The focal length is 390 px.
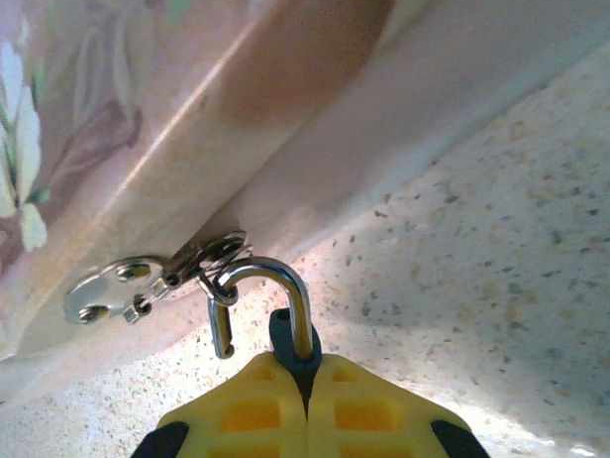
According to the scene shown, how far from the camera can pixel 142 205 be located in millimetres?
61

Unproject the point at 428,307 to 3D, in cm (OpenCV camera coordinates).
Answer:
(3.5, 2.3, 11.1)

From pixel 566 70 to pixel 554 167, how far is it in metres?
0.022

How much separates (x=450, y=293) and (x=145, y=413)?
171 millimetres

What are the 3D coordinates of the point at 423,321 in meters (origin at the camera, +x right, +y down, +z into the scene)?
(0.034, 0.027, 0.112)

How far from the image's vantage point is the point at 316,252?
0.426ft

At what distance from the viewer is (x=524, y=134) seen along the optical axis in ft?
0.310

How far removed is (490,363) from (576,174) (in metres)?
0.052

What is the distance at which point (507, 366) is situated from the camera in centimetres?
10.0

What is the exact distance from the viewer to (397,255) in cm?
11.5

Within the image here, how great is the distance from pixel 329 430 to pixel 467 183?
0.072 meters

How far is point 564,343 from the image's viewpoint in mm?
92

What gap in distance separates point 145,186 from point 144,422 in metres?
0.186

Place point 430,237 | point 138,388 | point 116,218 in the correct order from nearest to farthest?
point 116,218, point 430,237, point 138,388

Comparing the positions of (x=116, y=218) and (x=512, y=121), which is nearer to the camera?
(x=116, y=218)

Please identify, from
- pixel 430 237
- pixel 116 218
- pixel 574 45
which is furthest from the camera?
pixel 430 237

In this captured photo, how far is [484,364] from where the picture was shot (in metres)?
0.103

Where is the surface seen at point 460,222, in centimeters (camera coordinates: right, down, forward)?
(4.2, -0.2, 10.4)

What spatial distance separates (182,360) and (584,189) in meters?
0.164

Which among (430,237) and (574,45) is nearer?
(574,45)

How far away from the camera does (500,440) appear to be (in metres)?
0.102

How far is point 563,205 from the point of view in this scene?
9.1 cm

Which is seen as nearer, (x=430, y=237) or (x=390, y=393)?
(x=390, y=393)
